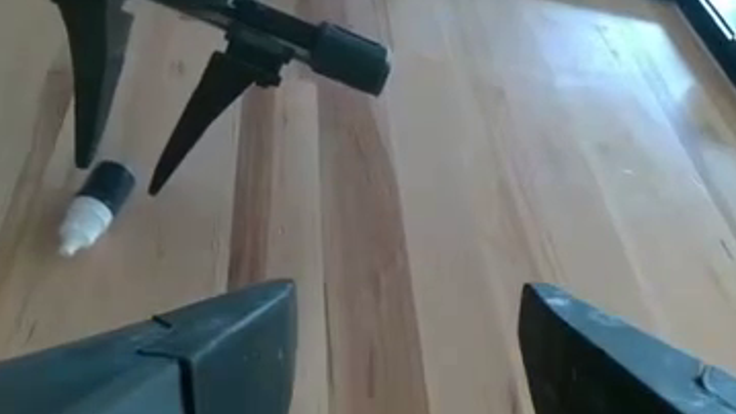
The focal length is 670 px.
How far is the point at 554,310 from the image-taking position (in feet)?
0.303

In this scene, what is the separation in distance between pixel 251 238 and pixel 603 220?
0.213m

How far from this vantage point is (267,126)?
1.223 feet

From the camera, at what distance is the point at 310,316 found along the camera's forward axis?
0.299 m

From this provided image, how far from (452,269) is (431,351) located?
5.2 cm

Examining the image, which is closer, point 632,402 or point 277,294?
point 632,402

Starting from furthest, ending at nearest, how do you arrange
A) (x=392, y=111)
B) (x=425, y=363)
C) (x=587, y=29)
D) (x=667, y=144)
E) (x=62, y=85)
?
(x=587, y=29) > (x=667, y=144) > (x=392, y=111) > (x=62, y=85) > (x=425, y=363)

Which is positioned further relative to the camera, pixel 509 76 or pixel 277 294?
pixel 509 76

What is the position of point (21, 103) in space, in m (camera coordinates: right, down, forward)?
(-0.176, -0.053, 0.333)

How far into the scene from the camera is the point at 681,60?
56.9 centimetres

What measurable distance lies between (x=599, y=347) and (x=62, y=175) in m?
0.289

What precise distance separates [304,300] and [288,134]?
0.110 meters

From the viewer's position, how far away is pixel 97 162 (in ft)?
1.058

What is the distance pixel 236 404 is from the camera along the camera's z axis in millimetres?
73

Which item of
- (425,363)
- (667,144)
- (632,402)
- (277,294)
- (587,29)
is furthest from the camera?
(587,29)

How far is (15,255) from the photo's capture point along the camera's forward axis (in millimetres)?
276

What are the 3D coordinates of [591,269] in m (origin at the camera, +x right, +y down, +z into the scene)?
(0.123, 0.034, 0.369)

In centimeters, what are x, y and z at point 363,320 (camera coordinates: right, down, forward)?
(-0.2, 5.2, 30.5)

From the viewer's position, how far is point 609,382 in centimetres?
7.7

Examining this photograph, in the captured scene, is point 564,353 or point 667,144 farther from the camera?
point 667,144

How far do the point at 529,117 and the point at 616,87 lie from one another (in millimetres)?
104

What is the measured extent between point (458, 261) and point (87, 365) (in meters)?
0.294

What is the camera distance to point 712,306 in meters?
0.377
